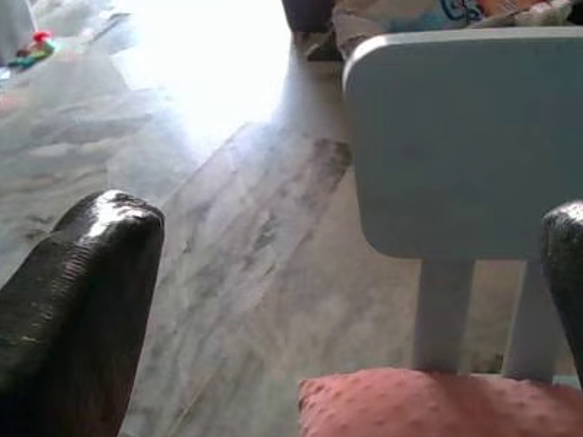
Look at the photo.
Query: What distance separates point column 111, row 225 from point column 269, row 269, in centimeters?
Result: I'd say 100.7 cm.
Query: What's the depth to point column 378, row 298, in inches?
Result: I'd say 40.6 in.
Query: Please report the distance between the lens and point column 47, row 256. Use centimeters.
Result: Around 7.9 cm.
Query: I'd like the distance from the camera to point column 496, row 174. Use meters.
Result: I'd say 0.448 m.
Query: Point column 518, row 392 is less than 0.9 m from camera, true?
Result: Yes
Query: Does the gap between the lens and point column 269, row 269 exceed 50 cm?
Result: Yes
